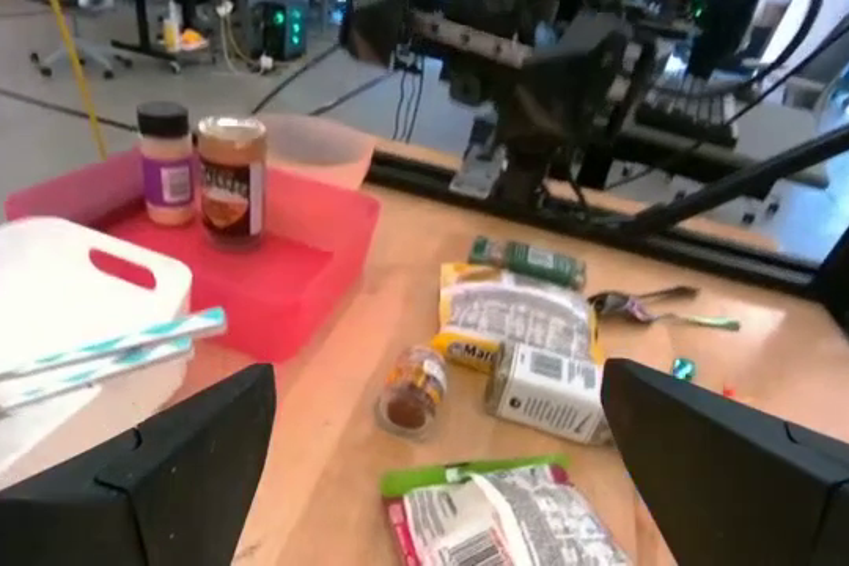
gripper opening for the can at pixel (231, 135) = 2.2 in
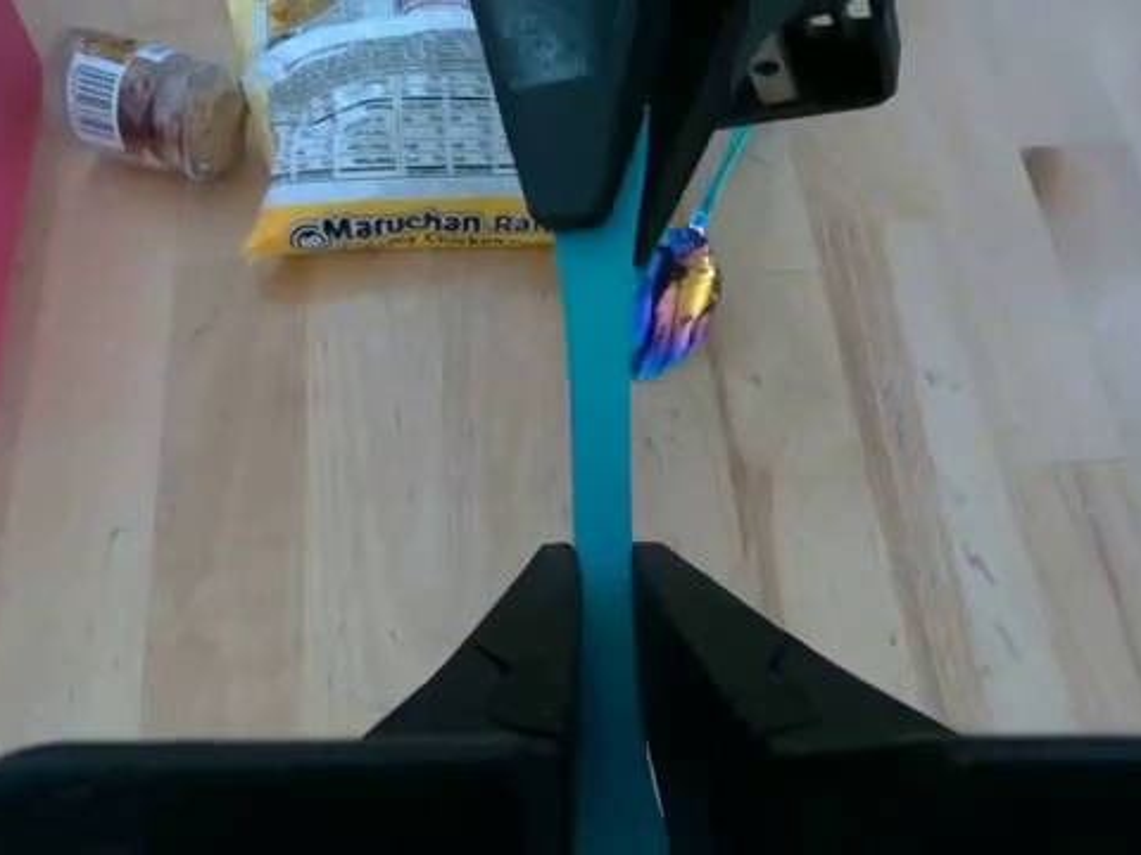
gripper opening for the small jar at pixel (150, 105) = 1.6 in
